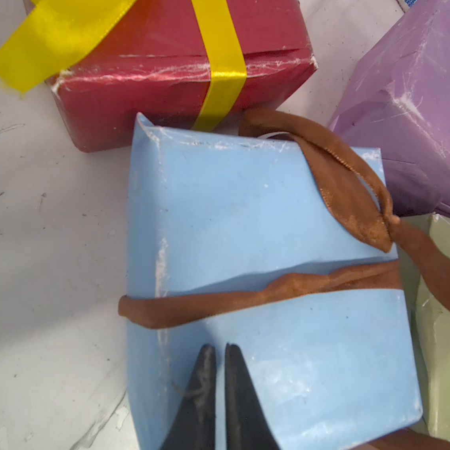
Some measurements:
Along where the gripper points, the separation between its tips and the lilac box seen at column 433, row 104 is 5.0 inches.
In the tool frame, the dark red box seen at column 144, row 72 is offset from the fingertips by 1.3 inches to the left, 3.4 inches up and 2.4 inches forward.
Your fingertips get to the light blue paper-wrapped box seen at column 232, row 221 if you move the hand 0.1 inches to the right, 1.3 inches up and 1.4 inches forward.
Taken left-right from the claw, the lilac box seen at column 433, row 104 is located 5.5 inches to the right.
